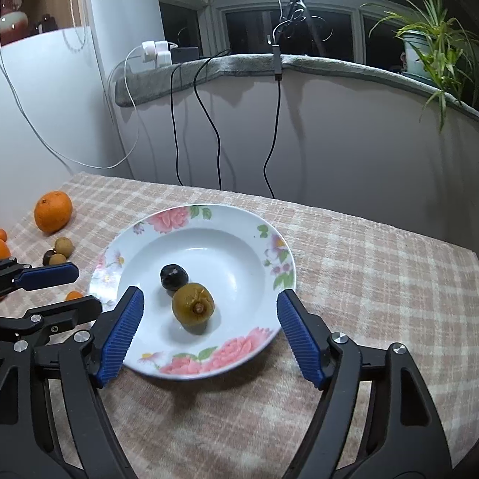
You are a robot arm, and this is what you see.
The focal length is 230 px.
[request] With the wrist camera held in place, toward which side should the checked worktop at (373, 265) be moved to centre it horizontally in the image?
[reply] Left
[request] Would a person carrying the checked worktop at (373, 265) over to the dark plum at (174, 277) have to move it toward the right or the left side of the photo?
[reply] Left
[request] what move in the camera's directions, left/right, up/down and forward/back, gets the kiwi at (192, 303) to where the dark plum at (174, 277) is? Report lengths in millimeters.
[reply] Left: 18 millimeters / up: 12 millimeters / forward: 33 millimeters
